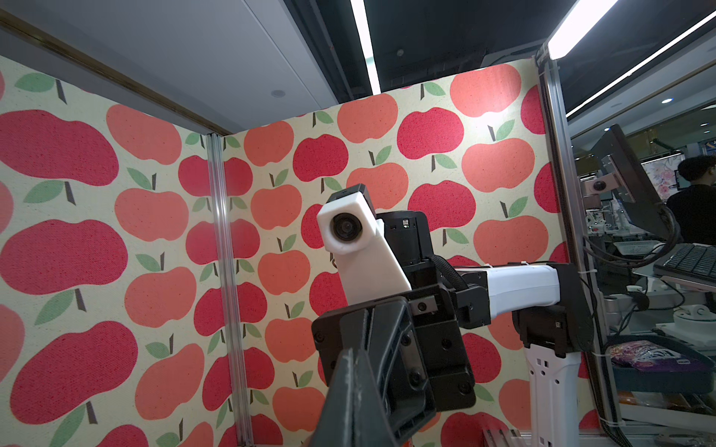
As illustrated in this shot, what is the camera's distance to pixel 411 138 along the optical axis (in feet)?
2.488

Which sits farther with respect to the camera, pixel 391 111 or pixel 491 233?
pixel 391 111

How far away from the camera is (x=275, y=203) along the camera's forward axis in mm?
849

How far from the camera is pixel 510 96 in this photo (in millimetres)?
711

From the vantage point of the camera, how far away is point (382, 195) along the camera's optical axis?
0.770 meters

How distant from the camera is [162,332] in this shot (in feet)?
2.097

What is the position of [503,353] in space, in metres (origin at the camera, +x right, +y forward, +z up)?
(0.411, 0.684, -0.343)

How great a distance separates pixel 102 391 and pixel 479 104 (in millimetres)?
1104

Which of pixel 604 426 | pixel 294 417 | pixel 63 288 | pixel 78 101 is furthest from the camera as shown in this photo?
pixel 294 417

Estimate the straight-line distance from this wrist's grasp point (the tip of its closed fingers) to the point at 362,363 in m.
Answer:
0.013

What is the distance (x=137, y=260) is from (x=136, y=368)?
231 millimetres

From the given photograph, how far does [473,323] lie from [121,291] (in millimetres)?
722

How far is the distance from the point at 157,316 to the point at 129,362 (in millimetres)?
103

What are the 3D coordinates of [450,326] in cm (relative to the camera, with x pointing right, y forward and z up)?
(5.8, 14.9, -6.0)

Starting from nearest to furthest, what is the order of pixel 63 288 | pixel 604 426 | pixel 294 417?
pixel 63 288
pixel 604 426
pixel 294 417

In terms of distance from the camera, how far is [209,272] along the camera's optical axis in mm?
810

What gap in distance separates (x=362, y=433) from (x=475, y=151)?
0.784 metres

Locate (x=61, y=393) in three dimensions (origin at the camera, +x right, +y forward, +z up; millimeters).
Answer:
(-523, 448, -293)

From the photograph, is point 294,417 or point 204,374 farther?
point 294,417

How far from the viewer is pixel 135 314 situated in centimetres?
58.8

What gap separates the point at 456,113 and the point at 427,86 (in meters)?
0.116

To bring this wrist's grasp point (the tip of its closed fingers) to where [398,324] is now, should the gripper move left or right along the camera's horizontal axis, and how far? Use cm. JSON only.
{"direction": "right", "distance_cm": 2.5}

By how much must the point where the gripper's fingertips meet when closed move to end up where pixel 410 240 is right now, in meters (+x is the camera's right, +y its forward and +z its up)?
(0.050, 0.127, 0.033)

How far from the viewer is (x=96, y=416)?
489mm

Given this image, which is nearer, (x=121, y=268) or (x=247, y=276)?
(x=121, y=268)

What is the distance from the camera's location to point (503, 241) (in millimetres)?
700

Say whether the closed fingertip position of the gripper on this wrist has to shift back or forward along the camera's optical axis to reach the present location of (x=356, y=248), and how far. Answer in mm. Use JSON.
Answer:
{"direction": "forward", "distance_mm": 56}
